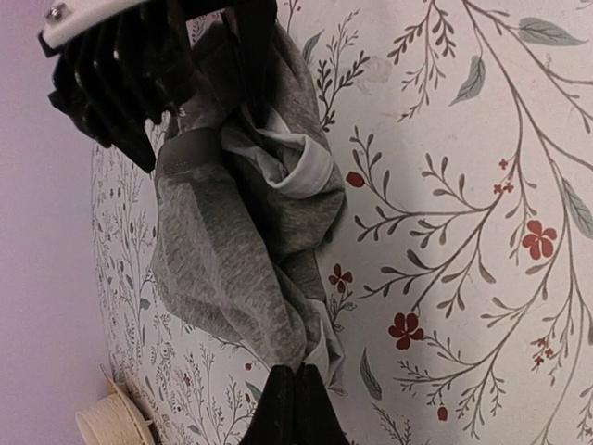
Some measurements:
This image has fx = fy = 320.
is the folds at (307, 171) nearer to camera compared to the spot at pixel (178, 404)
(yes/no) yes
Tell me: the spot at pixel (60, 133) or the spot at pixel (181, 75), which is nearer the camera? the spot at pixel (181, 75)
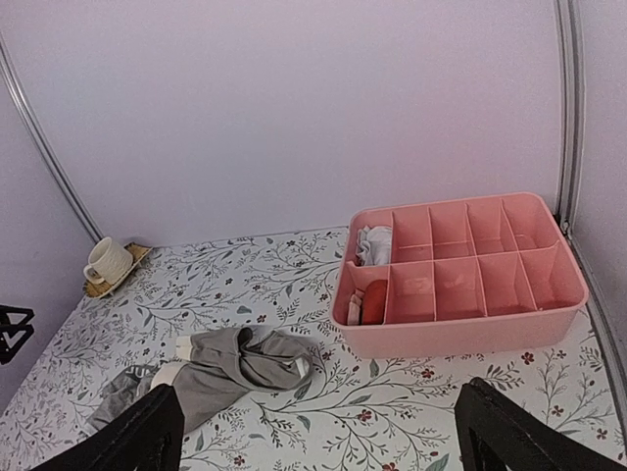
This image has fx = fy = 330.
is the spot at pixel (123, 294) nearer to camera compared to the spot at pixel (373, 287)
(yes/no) no
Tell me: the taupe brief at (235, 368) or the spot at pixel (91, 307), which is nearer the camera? the taupe brief at (235, 368)
